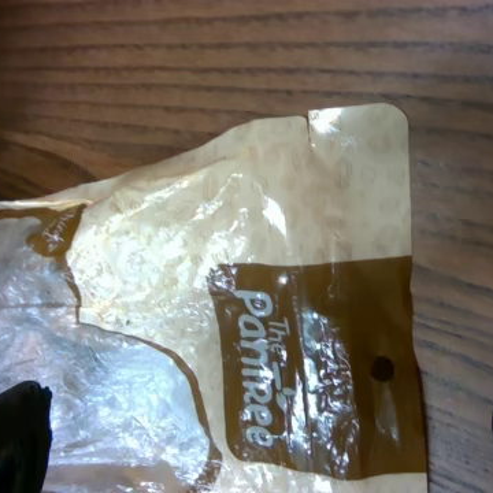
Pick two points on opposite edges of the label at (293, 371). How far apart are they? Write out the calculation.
True size ~ 6.3 cm
Edge pixels: (223, 377), (415, 361)
Size in pixels = sqrt((415 - 223)**2 + (377 - 361)**2) = 193 px
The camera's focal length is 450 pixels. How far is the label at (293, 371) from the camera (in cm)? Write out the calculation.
Distance = focal length * true size / size in pixels = 450 * 6.3 / 193 = 14.7 cm
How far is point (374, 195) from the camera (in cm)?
13.0
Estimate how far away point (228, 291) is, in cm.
14.1
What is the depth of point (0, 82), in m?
0.183
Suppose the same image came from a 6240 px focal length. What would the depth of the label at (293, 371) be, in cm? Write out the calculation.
Distance = focal length * true size / size in pixels = 6240 * 6.3 / 193 = 203.7 cm
